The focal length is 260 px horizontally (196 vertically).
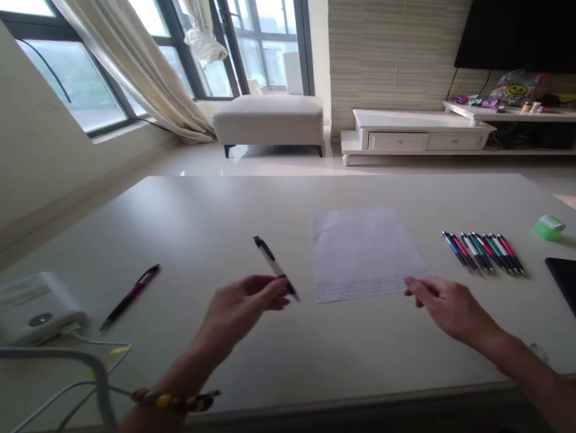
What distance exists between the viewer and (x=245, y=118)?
1.620 meters

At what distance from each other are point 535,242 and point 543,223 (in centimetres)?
6.2

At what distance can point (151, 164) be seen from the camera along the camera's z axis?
7.181 ft

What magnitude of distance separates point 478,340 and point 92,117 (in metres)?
2.099

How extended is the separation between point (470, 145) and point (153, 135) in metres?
2.161

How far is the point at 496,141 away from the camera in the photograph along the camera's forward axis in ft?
4.961

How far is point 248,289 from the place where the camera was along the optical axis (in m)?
0.386

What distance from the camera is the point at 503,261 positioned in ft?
1.389

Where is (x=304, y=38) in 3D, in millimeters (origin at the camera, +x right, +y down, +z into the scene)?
(117, -1945, 2051)

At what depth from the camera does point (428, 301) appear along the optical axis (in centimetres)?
30.0

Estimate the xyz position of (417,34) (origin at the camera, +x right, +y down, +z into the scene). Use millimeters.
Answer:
(764, -1491, 1336)

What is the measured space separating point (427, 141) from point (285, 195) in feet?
3.739

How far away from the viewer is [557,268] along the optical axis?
384 mm

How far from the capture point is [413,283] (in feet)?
1.086

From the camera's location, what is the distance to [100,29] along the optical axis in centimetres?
147.5

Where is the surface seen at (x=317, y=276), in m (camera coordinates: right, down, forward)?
(0.057, 0.143, 0.499)
